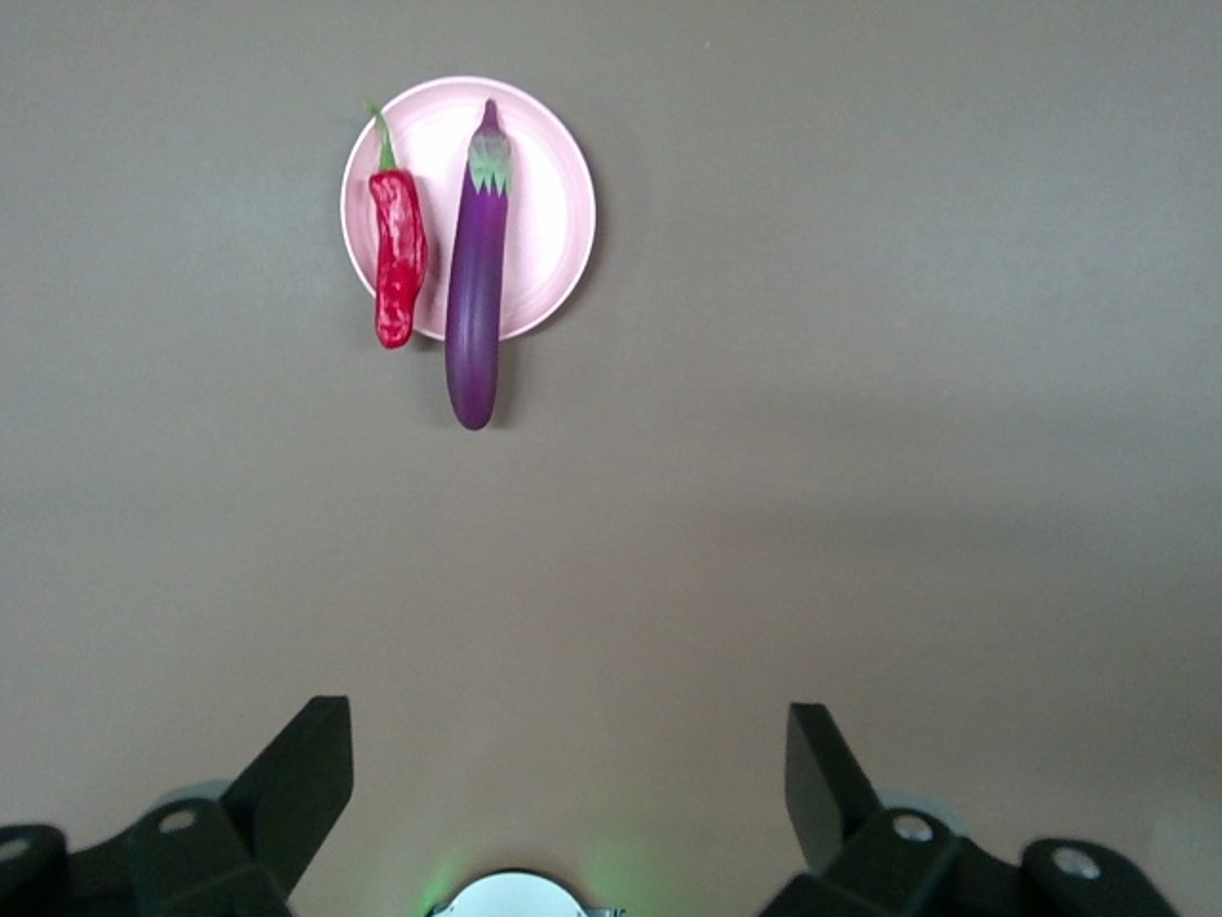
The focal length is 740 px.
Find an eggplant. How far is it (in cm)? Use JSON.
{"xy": [478, 262], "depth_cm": 55.4}
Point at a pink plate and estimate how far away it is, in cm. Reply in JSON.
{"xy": [434, 115], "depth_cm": 57.2}
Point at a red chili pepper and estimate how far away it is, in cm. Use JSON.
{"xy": [392, 186], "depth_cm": 55.2}
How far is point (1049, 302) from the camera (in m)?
0.609
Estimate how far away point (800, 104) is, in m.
0.580
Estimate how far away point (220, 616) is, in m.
0.668
